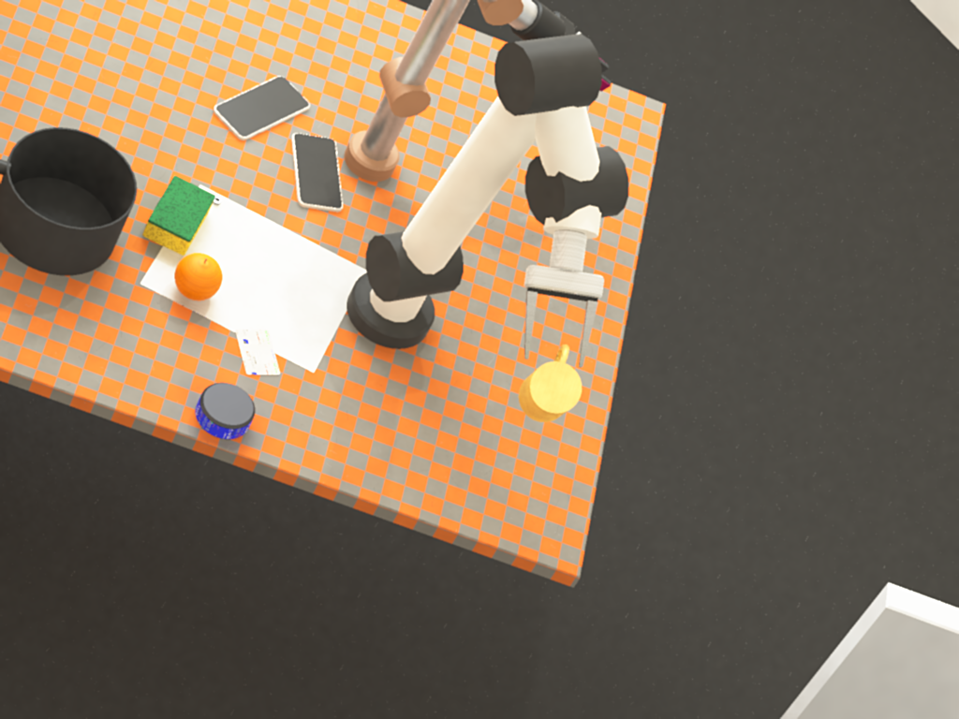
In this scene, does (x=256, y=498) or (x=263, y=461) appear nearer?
(x=263, y=461)

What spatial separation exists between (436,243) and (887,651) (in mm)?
1279

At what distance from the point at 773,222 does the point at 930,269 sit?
37.0 cm

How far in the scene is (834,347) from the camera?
20.942 feet

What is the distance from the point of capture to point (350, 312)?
477.2cm

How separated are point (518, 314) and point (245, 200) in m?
0.471

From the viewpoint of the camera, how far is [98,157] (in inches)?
185.02

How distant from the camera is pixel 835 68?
693.8 centimetres

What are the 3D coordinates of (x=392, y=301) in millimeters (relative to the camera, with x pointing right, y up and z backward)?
(-134, 89, -4731)

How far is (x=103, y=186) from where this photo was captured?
15.512 ft

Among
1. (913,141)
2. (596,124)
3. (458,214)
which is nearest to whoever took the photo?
(458,214)

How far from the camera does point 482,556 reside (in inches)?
225.14

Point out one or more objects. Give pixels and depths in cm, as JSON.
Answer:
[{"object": "phone", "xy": [261, 108], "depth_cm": 498.7}, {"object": "pot", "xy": [64, 200], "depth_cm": 472.5}]

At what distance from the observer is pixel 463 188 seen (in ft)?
14.759

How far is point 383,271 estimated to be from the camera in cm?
468.8

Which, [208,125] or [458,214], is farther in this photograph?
[208,125]

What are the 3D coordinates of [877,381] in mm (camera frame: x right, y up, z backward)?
(825, -46, -6365)

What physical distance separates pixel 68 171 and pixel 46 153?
5.6 cm
